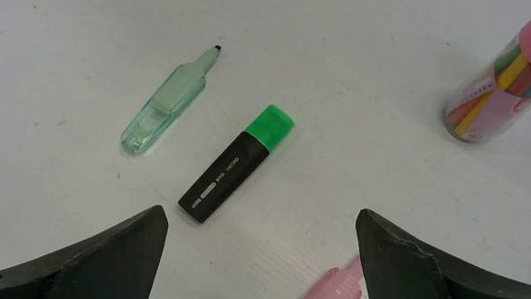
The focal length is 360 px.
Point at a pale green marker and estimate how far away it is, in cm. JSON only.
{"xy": [185, 83], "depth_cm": 28.5}
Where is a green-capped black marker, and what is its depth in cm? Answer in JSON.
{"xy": [251, 147], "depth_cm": 26.6}
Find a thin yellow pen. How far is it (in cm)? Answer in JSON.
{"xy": [515, 68], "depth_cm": 22.5}
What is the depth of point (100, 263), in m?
0.096
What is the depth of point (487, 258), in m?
0.262
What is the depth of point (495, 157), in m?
0.293
